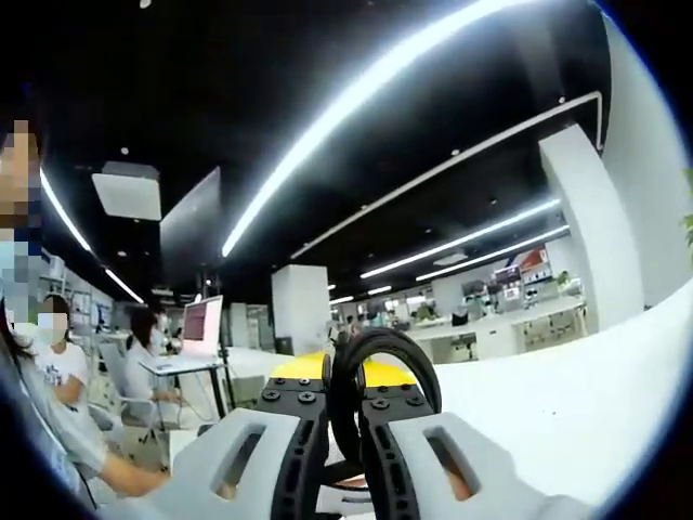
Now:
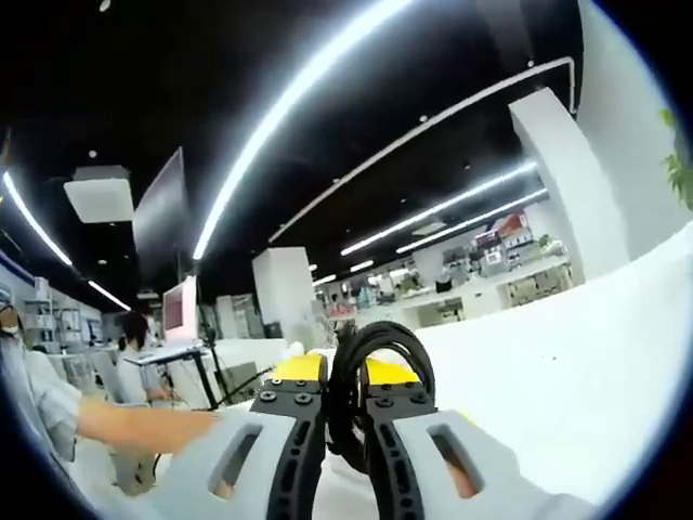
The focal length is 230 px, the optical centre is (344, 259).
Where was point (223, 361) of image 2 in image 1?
[233, 370]
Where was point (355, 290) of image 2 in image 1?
[371, 314]
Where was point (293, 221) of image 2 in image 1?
[317, 241]
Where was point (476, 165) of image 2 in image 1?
[502, 200]
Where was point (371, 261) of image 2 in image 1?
[390, 286]
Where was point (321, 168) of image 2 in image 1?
[350, 193]
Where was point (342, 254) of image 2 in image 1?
[362, 277]
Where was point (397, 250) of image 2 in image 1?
[417, 278]
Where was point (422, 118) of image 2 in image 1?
[454, 152]
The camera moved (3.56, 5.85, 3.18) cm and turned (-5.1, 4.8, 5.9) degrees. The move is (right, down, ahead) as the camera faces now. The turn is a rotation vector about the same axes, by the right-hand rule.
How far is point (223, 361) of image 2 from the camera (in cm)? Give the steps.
In image 1: (233, 370)
Lens distortion: too large to triangulate
Estimated depth ≈ 171.8 cm
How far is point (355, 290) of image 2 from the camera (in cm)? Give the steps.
In image 1: (371, 314)
Lens distortion: small
Without the rotation = (371, 314) rotated by (5.1, -4.8, -5.9) degrees = (356, 290)
Disparity in x = 356 − 355 = 1 px, too small to triangulate
Estimated depth ≈ 481.6 cm
